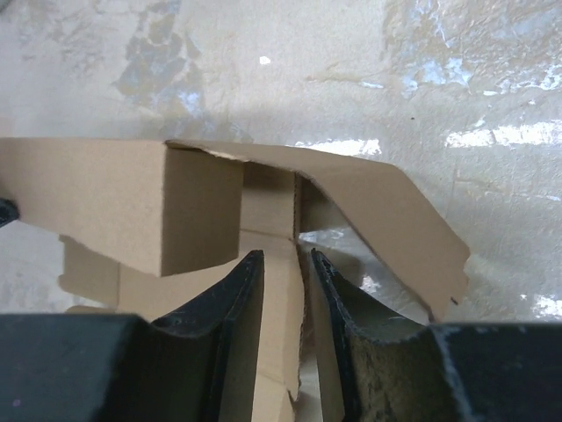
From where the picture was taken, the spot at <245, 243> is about 22.2 centimetres away.
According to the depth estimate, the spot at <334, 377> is 7.3 centimetres from the camera.
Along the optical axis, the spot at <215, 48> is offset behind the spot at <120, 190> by 9.0 centimetres.
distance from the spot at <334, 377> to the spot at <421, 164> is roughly 12.0 centimetres
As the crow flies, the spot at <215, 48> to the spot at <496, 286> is 21.3 centimetres.
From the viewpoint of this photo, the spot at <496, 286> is 14.8 centimetres away.
